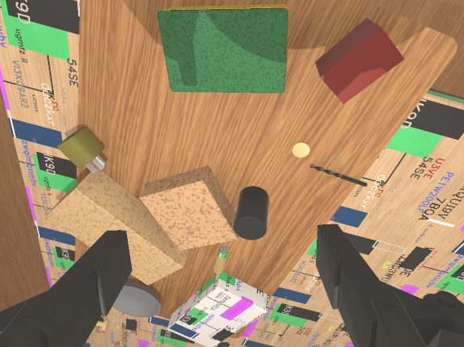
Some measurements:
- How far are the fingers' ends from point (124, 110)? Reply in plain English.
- That's about 25.1 centimetres.
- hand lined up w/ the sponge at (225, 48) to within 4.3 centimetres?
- Nope
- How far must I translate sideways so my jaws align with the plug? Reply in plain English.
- 16.8 centimetres to the left, more or less.
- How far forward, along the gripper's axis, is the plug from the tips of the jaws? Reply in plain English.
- About 20.5 centimetres.
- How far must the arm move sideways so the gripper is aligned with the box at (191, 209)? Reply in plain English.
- Maybe 5.3 centimetres to the left.
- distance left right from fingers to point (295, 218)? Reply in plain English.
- Something like 7.8 centimetres to the right.
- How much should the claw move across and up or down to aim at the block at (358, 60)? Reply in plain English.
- Roughly 9.7 centimetres to the right and 8.0 centimetres up.
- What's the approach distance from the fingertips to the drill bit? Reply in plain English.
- 20.5 centimetres.
